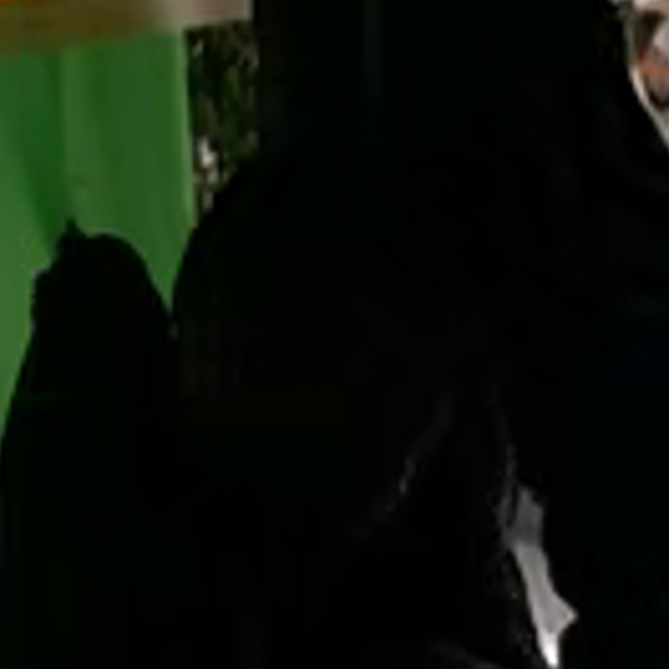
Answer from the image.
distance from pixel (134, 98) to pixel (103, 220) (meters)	0.2
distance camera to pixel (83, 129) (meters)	1.2
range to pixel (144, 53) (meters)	1.3
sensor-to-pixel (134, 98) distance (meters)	1.3
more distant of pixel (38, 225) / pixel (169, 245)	pixel (169, 245)
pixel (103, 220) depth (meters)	1.3
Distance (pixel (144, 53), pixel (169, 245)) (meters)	0.3
